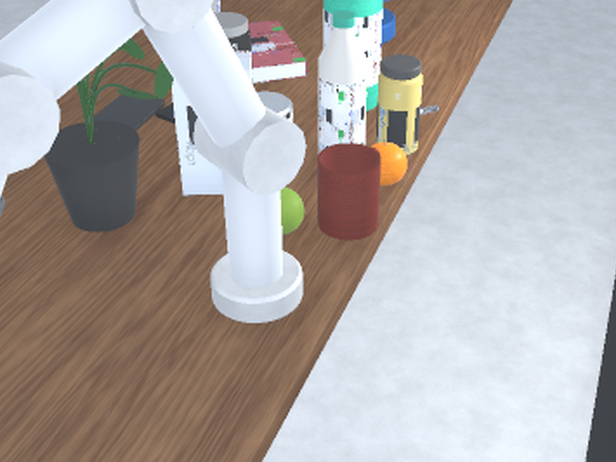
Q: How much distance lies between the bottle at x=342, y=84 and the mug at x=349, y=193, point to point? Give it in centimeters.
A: approximately 18.7 cm
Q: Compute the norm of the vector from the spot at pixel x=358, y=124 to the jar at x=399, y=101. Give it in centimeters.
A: approximately 6.4 cm
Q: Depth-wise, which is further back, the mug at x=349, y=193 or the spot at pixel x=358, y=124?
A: the spot at pixel x=358, y=124
